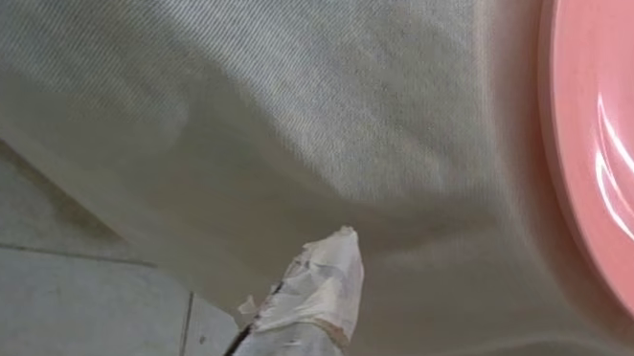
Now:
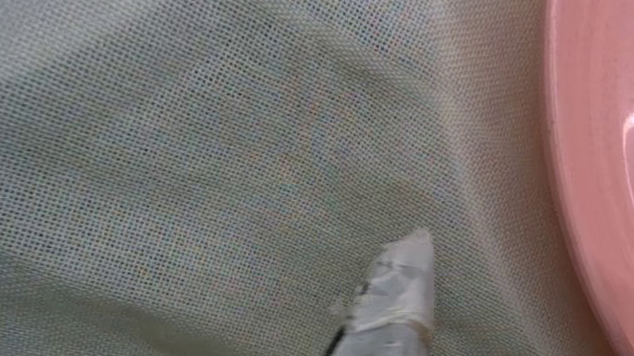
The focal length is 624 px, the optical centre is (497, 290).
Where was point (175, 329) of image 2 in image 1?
[240, 91]
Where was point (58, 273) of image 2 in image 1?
[178, 11]
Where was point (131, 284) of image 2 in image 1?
[225, 41]
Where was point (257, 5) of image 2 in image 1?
out of view
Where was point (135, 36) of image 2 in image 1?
out of view
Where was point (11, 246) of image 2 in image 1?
out of view
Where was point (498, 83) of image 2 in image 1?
out of view
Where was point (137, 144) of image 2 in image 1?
out of view
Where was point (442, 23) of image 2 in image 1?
out of view
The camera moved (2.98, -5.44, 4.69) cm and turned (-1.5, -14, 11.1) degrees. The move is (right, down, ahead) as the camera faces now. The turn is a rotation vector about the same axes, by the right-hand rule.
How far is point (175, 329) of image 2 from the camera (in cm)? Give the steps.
Match in image 1: (240, 91)
Lens distortion: small
Without the rotation = (240, 91) rotated by (1.5, 14, -11.1) degrees = (371, 124)
Shift in y = 124 - 329 = -205 px
Pixels from centre = 124 - 290 = -166 px
Depth = (focal length * move down - pixels from centre * move ahead) / shift = (624 * (-5.44) - (-166) * 4.69) / (-205) = (-3394.56 - (-778.54)) / (-205) = -2616.02 / (-205) = 12.8 cm
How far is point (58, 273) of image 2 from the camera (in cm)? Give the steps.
Match in image 1: (178, 11)
Lens distortion: small
Without the rotation = (178, 11) rotated by (1.5, 14, -11.1) degrees = (306, 66)
Shift in x = 306 - 58 = 248 px
Pixels from centre = 306 - 497 = -191 px
Depth = (focal length * move right - pixels from centre * move ahead) / shift = (624 * 2.98 - (-191) * 4.69) / 248 = (1859.52 - (-895.79)) / 248 = 2755.31 / 248 = 11.1 cm
